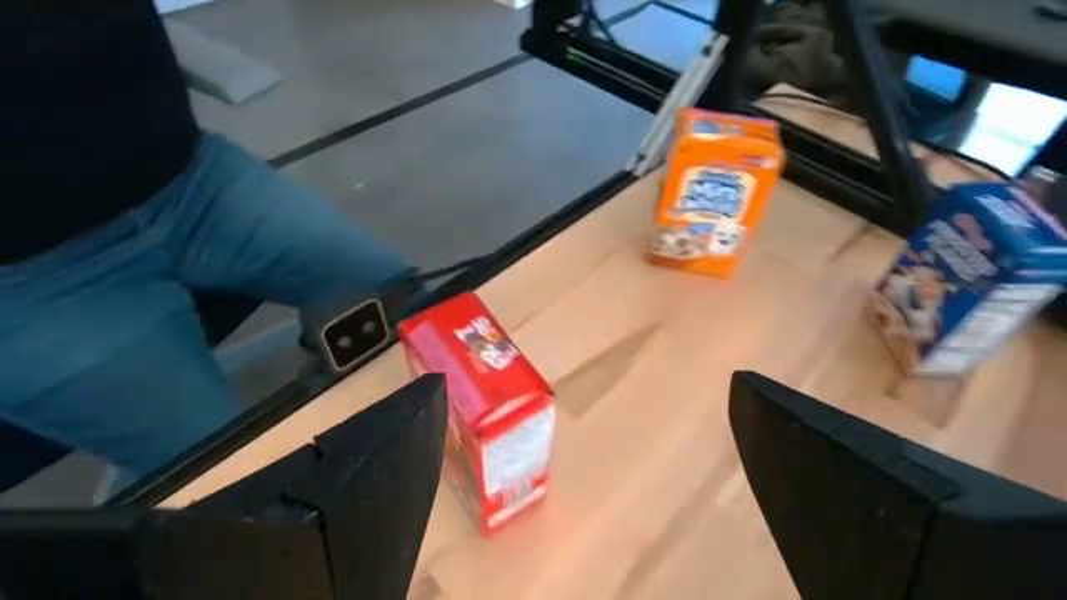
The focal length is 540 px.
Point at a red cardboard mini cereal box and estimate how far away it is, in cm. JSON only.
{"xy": [457, 344], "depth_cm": 24.1}
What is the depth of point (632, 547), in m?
0.31
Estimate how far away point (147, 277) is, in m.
0.67
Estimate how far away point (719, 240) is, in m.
0.42
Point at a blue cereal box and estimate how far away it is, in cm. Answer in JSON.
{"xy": [976, 274], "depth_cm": 33.4}
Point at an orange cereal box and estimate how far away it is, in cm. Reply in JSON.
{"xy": [727, 155], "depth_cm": 37.2}
